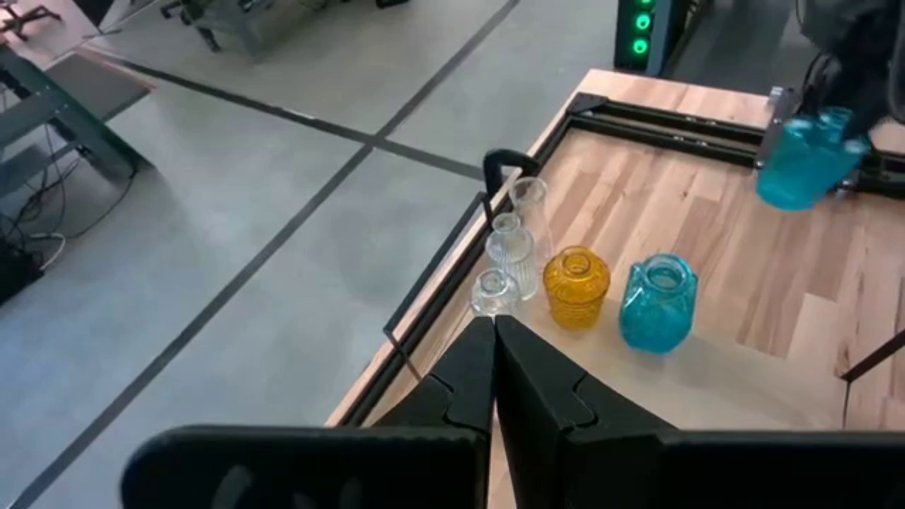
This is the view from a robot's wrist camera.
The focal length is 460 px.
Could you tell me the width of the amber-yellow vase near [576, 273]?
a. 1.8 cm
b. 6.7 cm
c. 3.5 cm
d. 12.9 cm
b

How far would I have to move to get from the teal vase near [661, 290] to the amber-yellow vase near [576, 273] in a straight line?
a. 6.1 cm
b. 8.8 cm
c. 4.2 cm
b

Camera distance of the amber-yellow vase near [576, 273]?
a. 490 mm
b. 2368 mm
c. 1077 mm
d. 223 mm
a

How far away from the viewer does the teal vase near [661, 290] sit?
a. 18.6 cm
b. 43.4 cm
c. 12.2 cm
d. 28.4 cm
b

